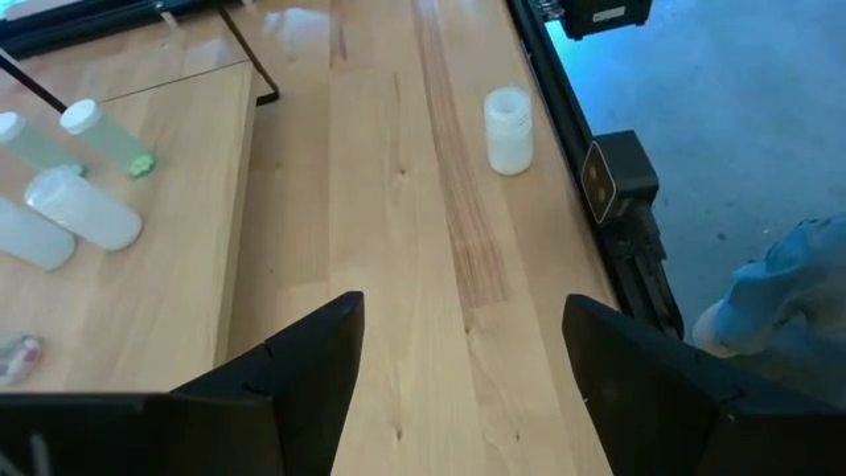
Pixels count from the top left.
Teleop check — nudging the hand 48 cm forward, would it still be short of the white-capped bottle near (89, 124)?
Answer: No
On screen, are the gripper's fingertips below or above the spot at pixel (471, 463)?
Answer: Above
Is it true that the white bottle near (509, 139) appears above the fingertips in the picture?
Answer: Yes
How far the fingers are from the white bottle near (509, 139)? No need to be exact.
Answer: Roughly 8 in
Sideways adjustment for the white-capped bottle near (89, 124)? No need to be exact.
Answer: Left by 10 in
